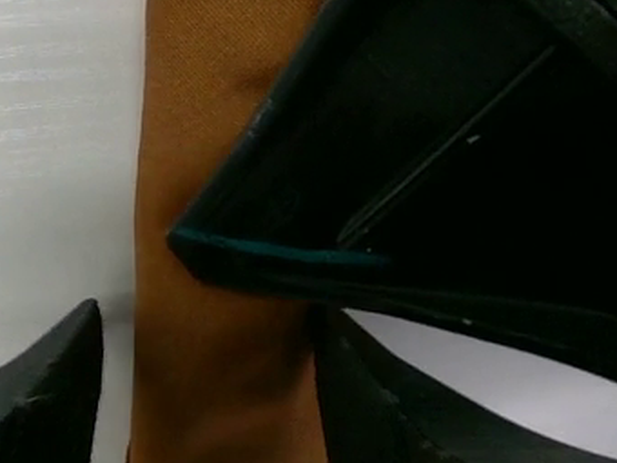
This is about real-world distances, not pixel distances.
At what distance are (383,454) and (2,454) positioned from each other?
0.145ft

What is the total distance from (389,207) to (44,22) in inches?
3.04

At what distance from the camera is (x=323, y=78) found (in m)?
0.098

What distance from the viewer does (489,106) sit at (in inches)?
3.46

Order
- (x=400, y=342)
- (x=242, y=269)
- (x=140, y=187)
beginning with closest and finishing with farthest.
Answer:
(x=242, y=269) → (x=140, y=187) → (x=400, y=342)

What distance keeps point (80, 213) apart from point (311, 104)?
0.213 feet

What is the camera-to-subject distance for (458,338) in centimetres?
19.3

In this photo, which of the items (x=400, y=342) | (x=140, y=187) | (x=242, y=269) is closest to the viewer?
(x=242, y=269)

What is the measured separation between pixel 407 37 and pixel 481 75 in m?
0.010

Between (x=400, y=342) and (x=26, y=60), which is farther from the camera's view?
(x=400, y=342)

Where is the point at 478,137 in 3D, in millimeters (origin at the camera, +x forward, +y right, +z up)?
(91, 21, 12)

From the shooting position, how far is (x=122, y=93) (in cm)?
14.1

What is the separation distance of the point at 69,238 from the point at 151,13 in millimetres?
49

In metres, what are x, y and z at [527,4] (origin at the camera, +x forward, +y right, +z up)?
(0.075, 0.022, 0.023)

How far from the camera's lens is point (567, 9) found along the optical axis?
73 mm

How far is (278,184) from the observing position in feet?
0.368

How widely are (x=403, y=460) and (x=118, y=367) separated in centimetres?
9.4

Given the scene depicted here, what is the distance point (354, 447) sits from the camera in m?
0.105

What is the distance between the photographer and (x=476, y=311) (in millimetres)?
104

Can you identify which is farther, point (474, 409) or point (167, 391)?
point (167, 391)

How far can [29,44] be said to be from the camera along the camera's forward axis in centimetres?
13.1

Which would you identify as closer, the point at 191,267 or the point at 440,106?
the point at 440,106

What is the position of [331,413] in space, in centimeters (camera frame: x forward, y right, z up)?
(12.4, 0.4, -3.1)
